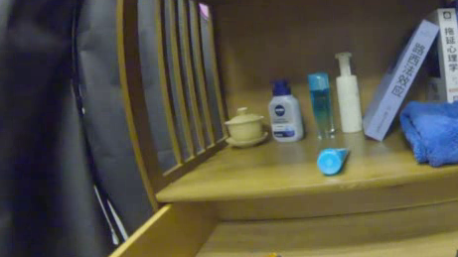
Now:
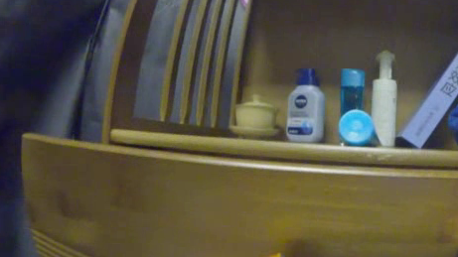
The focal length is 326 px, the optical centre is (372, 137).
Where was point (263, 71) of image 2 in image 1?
[240, 79]
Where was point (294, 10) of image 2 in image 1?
[253, 18]
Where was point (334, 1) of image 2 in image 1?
[287, 4]
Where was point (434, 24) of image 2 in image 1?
[382, 13]
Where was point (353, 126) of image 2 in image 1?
[328, 160]
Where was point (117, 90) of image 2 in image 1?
[147, 159]
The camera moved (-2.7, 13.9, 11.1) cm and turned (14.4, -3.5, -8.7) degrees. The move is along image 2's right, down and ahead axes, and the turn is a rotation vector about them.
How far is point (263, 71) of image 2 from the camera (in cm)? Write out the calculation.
In image 1: (240, 79)
Lens distortion: too large to triangulate
Estimated depth ≈ 61.7 cm
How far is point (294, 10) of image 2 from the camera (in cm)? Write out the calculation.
In image 1: (253, 18)
Lens distortion: too large to triangulate
Estimated depth ≈ 62.4 cm
